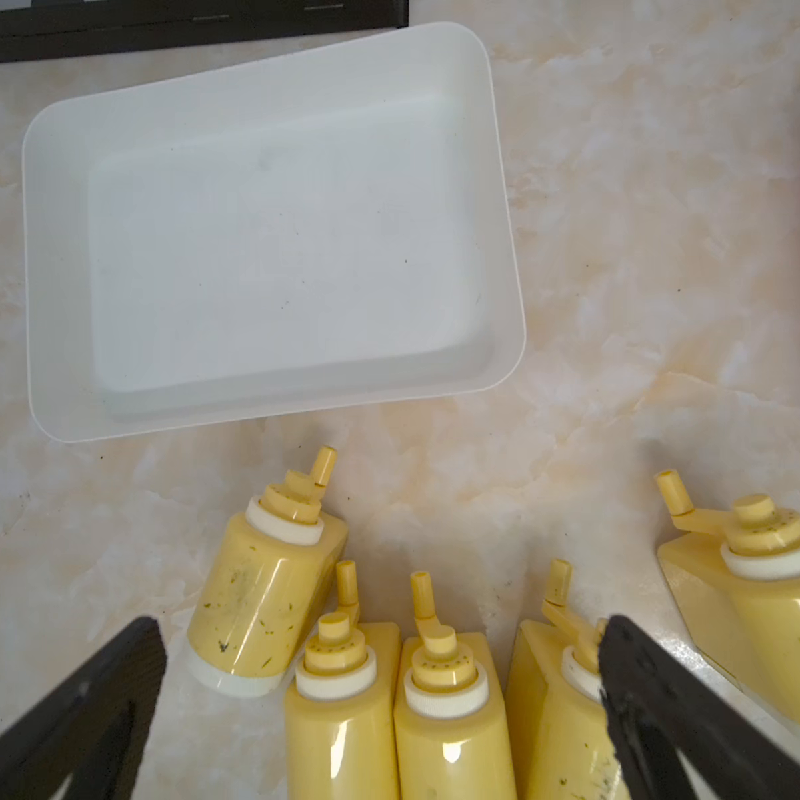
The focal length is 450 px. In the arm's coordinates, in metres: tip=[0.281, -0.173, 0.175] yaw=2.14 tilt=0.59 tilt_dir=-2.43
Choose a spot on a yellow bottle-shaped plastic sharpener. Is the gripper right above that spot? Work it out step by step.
Yellow bottle-shaped plastic sharpener: at (266, 590)
Spot straight below the gripper: (411, 517)
Gap right in the picture ≈ -0.055 m
Gap up in the picture ≈ -0.015 m
Picture right, in the arm's axes = (cos(yaw), sin(yaw)) = (cos(2.14), sin(2.14)) = (-0.539, 0.842)
Picture up, in the arm's axes = (-sin(yaw), cos(yaw)) = (-0.842, -0.539)
Move = gap right · picture right + gap up · picture up = -0.055 · (-0.539, 0.842) + (-0.015) · (-0.842, -0.539) = (0.042, -0.038) m
New position = tip + move = (0.281, -0.173) + (0.042, -0.038) = (0.323, -0.211) m
Length of the move = √(0.042² + (-0.038)²) = 0.057 m
Lined up (within 0.02 m)? 0.057 ≥ 0.02, so no
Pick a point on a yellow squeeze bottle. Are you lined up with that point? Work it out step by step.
Yellow squeeze bottle: at (791, 623)
Spot straight below the gripper: (411, 517)
Gap right in the picture ≈ 0.139 m
Gap up in the picture ≈ -0.022 m
Picture right, in the arm's axes = (cos(yaw), sin(yaw)) = (cos(2.14), sin(2.14)) = (-0.539, 0.842)
Picture up, in the arm's axes = (-sin(yaw), cos(yaw)) = (-0.842, -0.539)
Move = gap right · picture right + gap up · picture up = 0.139 · (-0.539, 0.842) + (-0.022) · (-0.842, -0.539) = (-0.056, 0.129) m
New position = tip + move = (0.281, -0.173) + (-0.056, 0.129) = (0.225, -0.044) m
Length of the move = √((-0.056)² + 0.129²) = 0.141 m
Lined up (within 0.02 m)? 0.141 ≥ 0.02, so no
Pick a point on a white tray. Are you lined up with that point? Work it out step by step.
White tray: at (271, 259)
Spot straight below the gripper: (411, 517)
Gap right in the picture ≈ -0.084 m
Gap up in the picture ≈ 0.145 m
Picture right, in the arm's axes = (cos(yaw), sin(yaw)) = (cos(2.14), sin(2.14)) = (-0.539, 0.842)
Picture up, in the arm's axes = (-sin(yaw), cos(yaw)) = (-0.842, -0.539)
Move = gap right · picture right + gap up · picture up = -0.084 · (-0.539, 0.842) + 0.145 · (-0.842, -0.539) = (-0.077, -0.149) m
New position = tip + move = (0.281, -0.173) + (-0.077, -0.149) = (0.204, -0.322) m
Length of the move = √((-0.077)² + (-0.149)²) = 0.168 m
Lined up (within 0.02 m)? 0.168 ≥ 0.02, so no
